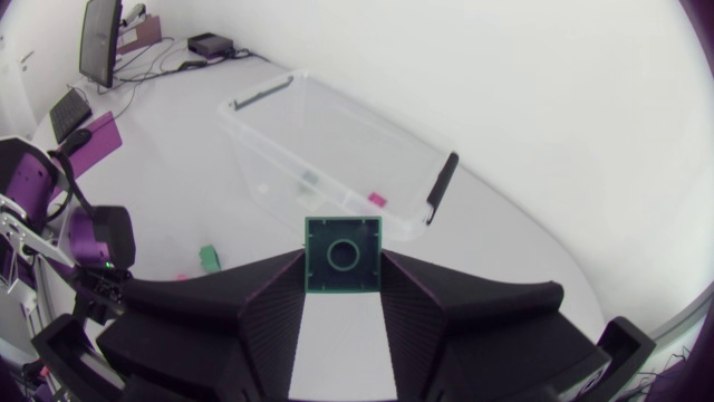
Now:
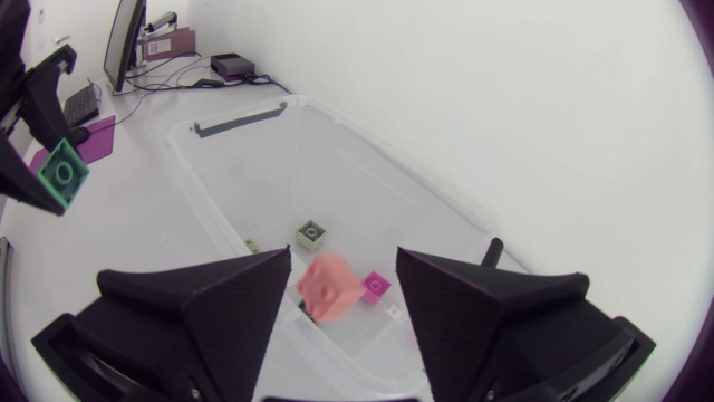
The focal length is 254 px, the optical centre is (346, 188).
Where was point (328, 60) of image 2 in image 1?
[305, 31]
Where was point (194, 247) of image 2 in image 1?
[230, 200]
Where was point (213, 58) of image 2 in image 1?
[190, 40]
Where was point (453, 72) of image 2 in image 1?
[416, 36]
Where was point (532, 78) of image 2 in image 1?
[481, 39]
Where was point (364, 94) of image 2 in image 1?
[340, 58]
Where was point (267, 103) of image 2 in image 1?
[278, 79]
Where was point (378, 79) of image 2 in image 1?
[352, 45]
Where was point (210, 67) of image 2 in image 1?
[188, 49]
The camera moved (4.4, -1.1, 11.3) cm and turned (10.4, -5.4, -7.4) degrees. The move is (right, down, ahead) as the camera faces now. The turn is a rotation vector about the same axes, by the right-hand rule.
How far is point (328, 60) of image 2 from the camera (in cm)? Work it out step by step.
Match in image 1: (305, 31)
Lens distortion: too large to triangulate
Estimated depth ≈ 61.3 cm
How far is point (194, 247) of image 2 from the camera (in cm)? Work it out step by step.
Match in image 1: (230, 200)
Lens distortion: too large to triangulate
Estimated depth ≈ 29.9 cm
